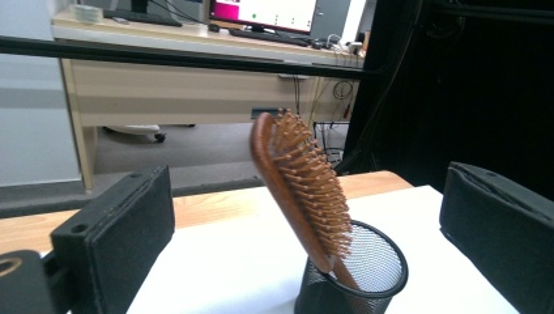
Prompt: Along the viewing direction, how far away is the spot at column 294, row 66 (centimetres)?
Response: Approximately 113.4 cm.

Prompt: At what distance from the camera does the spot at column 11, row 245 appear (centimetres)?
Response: Approximately 33.1 cm.

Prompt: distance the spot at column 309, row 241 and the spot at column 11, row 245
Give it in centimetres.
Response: Approximately 36.2 cm.

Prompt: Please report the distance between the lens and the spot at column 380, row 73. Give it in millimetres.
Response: Approximately 1327 mm.

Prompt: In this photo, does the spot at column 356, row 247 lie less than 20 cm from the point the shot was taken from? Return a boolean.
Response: False

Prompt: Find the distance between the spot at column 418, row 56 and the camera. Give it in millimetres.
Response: Approximately 1319 mm.

